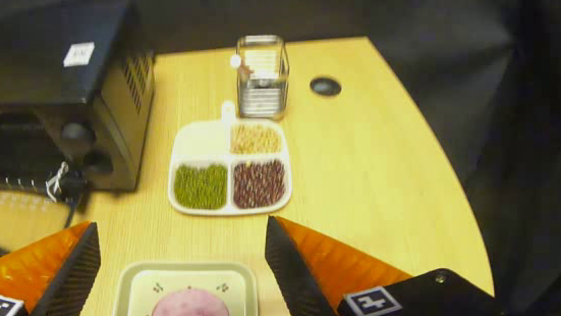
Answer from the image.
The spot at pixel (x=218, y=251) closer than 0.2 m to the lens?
No.

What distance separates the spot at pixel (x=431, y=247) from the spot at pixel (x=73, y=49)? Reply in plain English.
Straight-line distance, the spot at pixel (x=431, y=247) to the spot at pixel (x=73, y=49): 52.6 cm.

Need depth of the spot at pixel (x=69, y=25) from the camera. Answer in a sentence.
Along the camera's viewing axis, the spot at pixel (x=69, y=25) is 34.0 cm out.

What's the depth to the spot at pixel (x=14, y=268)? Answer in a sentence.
The camera is separated from the spot at pixel (x=14, y=268) by 8.4 cm.

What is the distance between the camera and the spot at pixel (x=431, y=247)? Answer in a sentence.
From the lens, the spot at pixel (x=431, y=247) is about 38.0 cm away.

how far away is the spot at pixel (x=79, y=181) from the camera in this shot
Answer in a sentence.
The spot at pixel (x=79, y=181) sits 35.1 cm from the camera.

